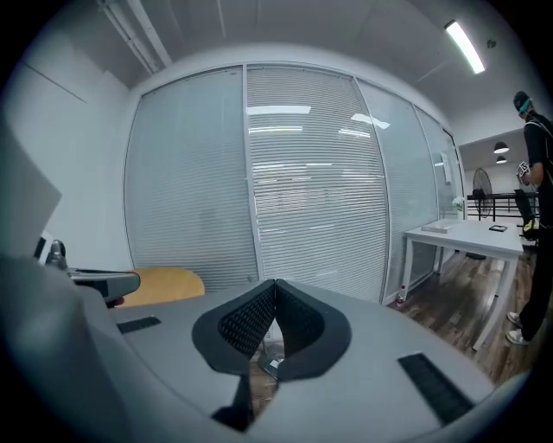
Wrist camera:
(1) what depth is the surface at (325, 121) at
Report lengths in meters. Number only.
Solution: 0.727
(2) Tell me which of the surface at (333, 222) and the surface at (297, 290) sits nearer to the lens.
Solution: surface at (297, 290)
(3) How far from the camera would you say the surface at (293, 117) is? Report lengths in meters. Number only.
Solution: 0.704
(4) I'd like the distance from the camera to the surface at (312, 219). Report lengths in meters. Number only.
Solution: 0.745
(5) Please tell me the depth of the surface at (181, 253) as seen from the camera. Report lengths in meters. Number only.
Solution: 0.673
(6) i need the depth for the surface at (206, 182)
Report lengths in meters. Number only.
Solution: 0.671
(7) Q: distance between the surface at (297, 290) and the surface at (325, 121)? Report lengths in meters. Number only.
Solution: 1.002
